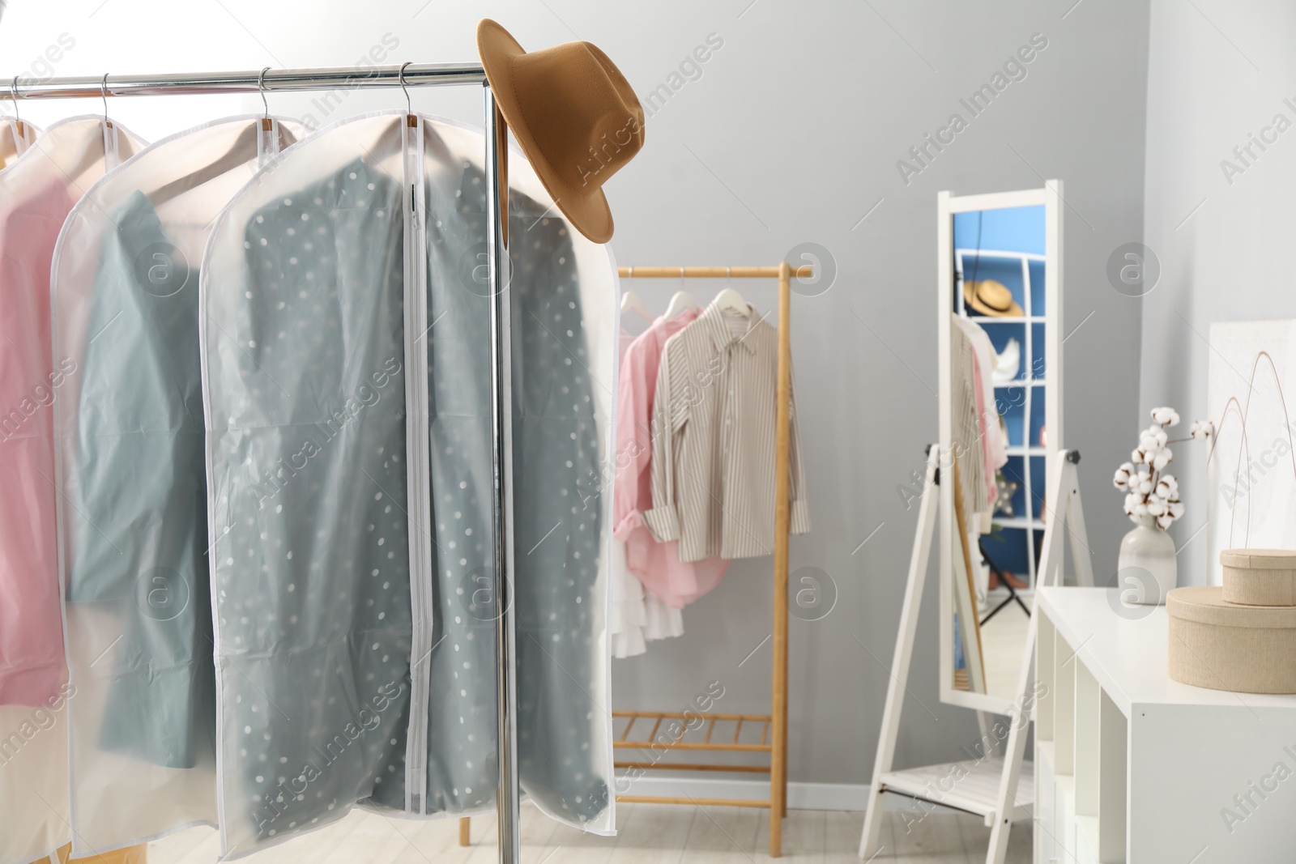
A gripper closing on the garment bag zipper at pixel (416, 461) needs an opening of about 0.1 ft.
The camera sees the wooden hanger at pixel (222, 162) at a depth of 6.1 ft.
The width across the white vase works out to 0.4 ft.
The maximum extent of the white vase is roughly 0.6 ft.
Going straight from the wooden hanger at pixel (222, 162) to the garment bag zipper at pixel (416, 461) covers 1.6 ft.
